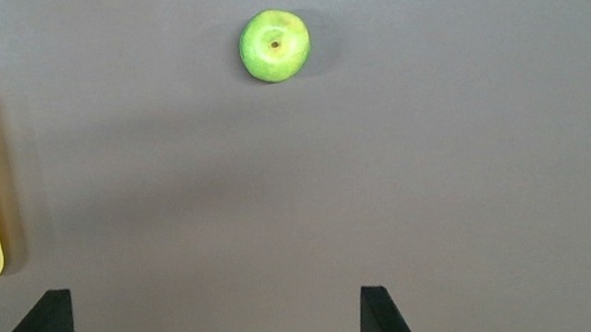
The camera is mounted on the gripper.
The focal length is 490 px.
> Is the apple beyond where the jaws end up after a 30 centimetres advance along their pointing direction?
Yes.
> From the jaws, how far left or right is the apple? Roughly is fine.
Right 4 centimetres.
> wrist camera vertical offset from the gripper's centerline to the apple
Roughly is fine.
Up 10 centimetres.
